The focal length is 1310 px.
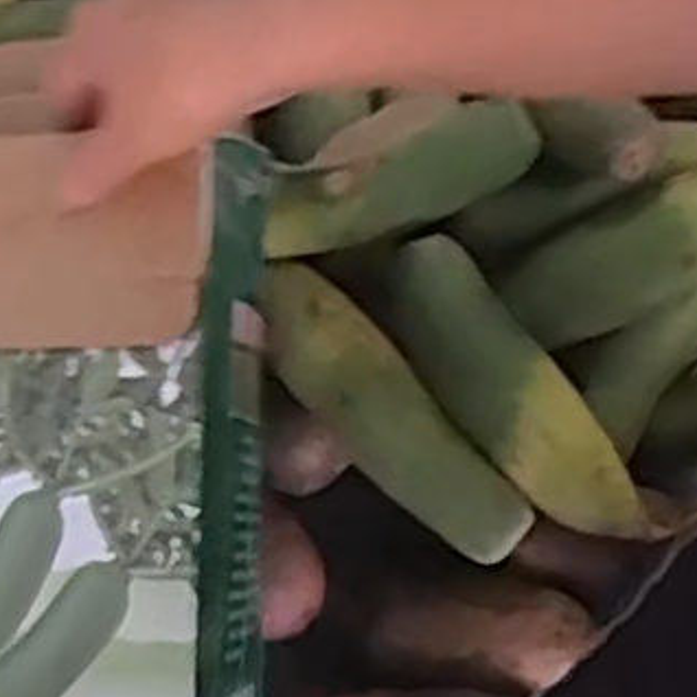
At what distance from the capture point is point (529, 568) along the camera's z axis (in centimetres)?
74.2

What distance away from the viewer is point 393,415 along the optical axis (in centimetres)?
70.7

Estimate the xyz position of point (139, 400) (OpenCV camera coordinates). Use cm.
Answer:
(-8.2, 2.0, 50.5)

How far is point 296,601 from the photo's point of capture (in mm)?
709

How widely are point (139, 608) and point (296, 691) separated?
0.233m

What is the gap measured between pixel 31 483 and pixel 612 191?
37.7 cm

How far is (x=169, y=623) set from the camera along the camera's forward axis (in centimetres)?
49.0

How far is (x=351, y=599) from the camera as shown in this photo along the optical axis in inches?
28.57

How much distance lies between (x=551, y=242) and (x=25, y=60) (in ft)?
0.997

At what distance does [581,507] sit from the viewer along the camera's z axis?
710mm

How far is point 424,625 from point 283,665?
0.258ft

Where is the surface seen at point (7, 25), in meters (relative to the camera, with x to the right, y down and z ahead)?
(-0.177, -0.169, 0.666)

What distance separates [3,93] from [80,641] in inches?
11.77

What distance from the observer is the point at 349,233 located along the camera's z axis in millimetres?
727

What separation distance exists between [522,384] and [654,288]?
9.0 centimetres

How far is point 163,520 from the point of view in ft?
1.628

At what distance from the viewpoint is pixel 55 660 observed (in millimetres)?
494

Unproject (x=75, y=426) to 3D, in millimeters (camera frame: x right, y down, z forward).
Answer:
(-107, 31, 507)
